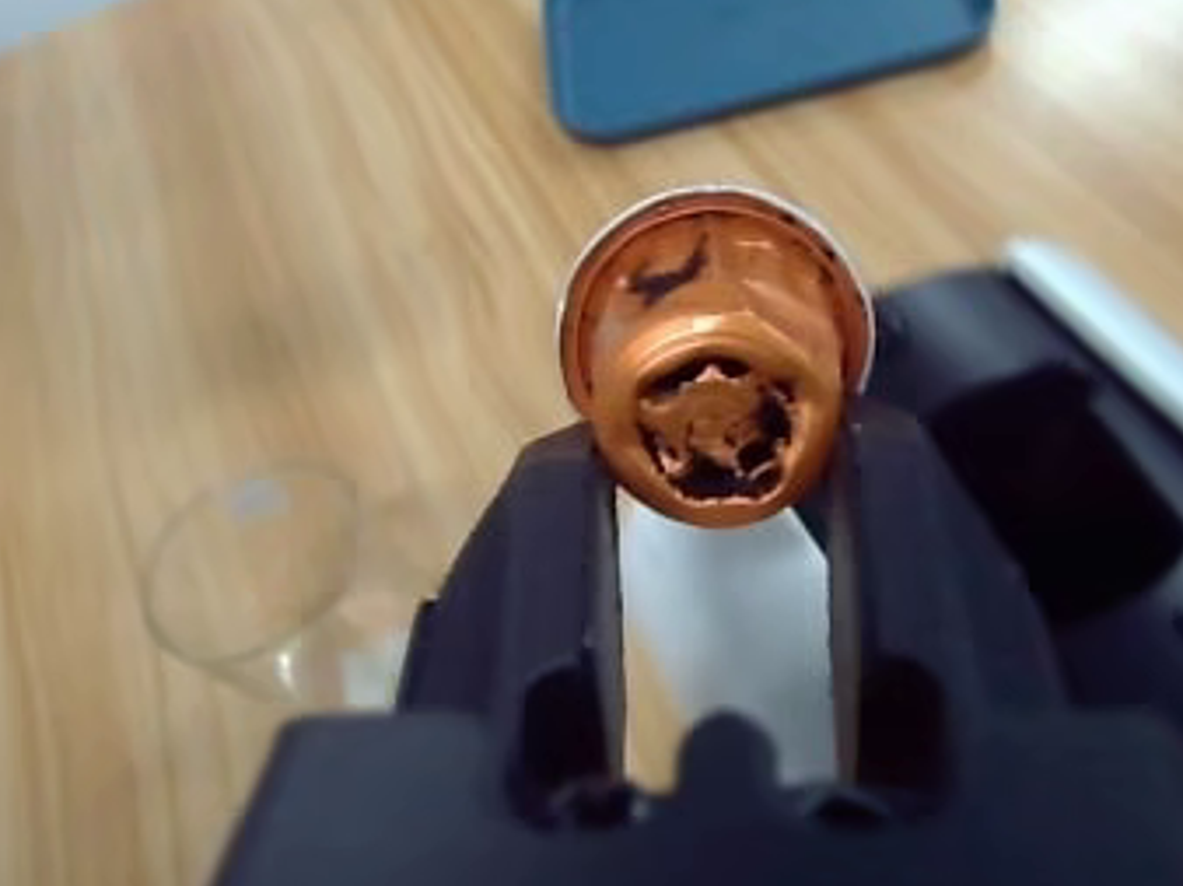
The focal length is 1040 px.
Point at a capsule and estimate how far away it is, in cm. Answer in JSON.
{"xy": [715, 351], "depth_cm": 10.4}
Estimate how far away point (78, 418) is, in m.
0.50
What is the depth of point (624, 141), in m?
0.55
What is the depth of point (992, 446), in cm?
15.0
